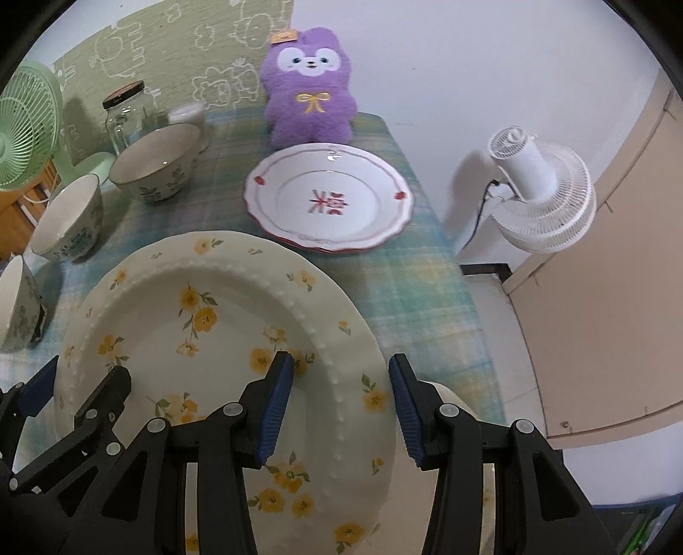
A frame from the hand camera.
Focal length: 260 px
How far back from the lens is the purple plush located at 310,86? (in mm) Tell me briefly.
Somewhere near 273 mm.

Could you estimate how far the red-trimmed plate located at 329,201 is from the camera? (in mm) Answer in a sentence.
It's roughly 284 mm from the lens.

Check the photo: how much farther is the surface at 527,328 than the surface at 115,244? (in mm) Answer in a sentence.
My estimate is 808 mm.

How far from the camera would you say the surface at 152,154 is? (in mm) Tell me briefly.
Estimated at 248 mm.

Find the distance between the surface at 498,340 and the camera. (in mm) Tell me briefly.
1045 mm or so.

At what distance from the camera does the surface at 200,433 appear? (in mm) Tell me briefly.
Looks like 65 mm.

How far is the red-trimmed plate located at 329,201 located from the surface at 200,433? (in mm) Tell me briefly.
Estimated: 265 mm.

